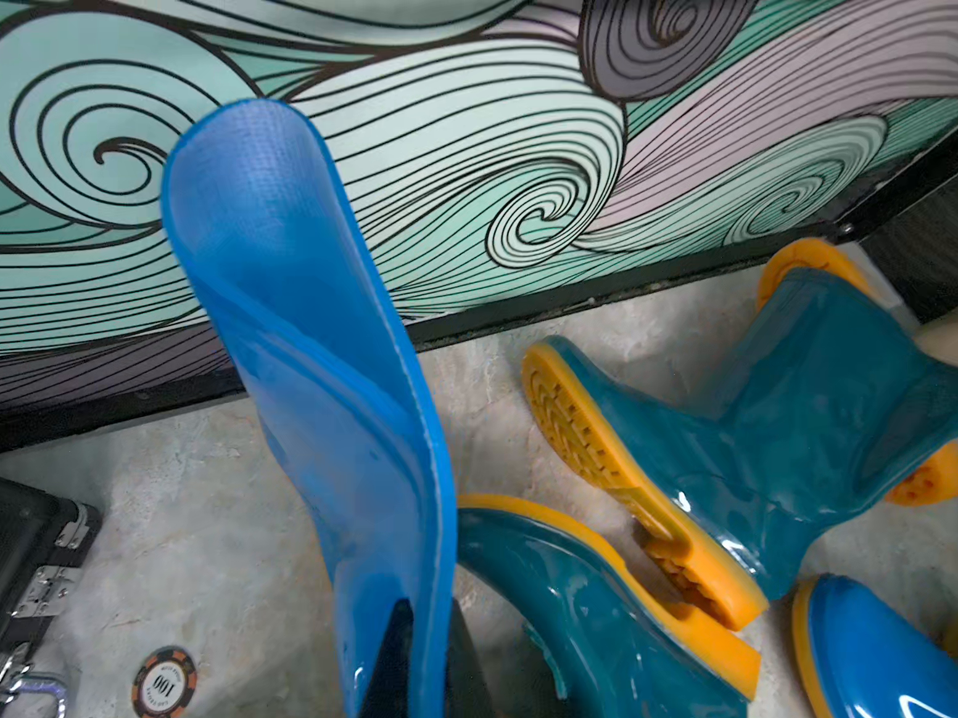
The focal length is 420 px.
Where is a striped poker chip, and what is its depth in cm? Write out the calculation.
Location: (163, 685)
Edge pixels: (139, 668), (188, 703)
Size in pixels = √((188 - 139)² + (703 - 668)²) = 60 px
Physical size ≈ 4.1 cm
Depth = focal length · physical size / size in pixels = 420 · 4.1 / 60 = 28.7 cm
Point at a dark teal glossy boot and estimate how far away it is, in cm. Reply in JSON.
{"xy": [789, 436], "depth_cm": 31.5}
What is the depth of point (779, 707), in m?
0.318
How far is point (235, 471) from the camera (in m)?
0.341
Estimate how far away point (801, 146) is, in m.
0.390
